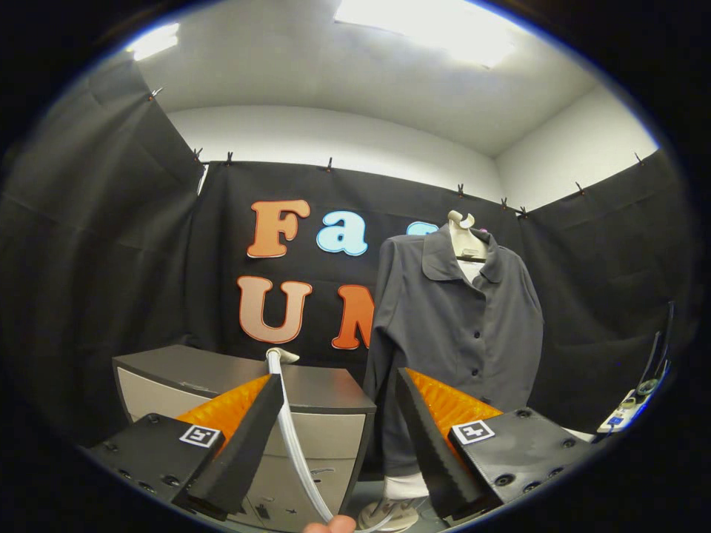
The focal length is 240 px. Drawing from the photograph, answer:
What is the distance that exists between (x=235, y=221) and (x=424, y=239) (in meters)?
0.93

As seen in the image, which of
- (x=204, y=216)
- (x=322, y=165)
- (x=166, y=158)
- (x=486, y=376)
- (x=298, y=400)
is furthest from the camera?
(x=322, y=165)

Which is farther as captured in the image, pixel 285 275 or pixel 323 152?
pixel 323 152

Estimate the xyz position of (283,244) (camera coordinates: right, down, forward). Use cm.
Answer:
(-33.7, -12.0, 109.8)

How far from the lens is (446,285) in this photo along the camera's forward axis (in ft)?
1.66

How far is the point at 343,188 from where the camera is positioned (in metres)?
1.25

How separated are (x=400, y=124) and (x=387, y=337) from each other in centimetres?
269.6

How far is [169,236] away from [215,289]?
1.196 feet

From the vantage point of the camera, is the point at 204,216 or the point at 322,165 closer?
the point at 204,216

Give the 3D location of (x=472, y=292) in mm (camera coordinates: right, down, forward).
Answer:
(267, 65, 502)

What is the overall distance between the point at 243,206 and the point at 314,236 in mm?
417

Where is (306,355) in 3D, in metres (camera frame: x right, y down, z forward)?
(-0.217, 0.458, 1.002)

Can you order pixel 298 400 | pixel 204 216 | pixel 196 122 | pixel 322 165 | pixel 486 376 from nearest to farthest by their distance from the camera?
1. pixel 298 400
2. pixel 486 376
3. pixel 204 216
4. pixel 322 165
5. pixel 196 122

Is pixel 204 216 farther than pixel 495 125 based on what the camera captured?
No

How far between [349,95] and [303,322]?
2466 millimetres

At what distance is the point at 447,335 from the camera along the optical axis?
0.47 m

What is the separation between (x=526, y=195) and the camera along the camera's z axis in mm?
1931

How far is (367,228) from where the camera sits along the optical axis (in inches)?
46.67

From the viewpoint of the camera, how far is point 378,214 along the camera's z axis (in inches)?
48.10

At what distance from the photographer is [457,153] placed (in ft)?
7.48

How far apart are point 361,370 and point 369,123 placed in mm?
2515

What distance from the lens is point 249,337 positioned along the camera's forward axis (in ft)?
3.26

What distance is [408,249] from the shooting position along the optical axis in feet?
1.78
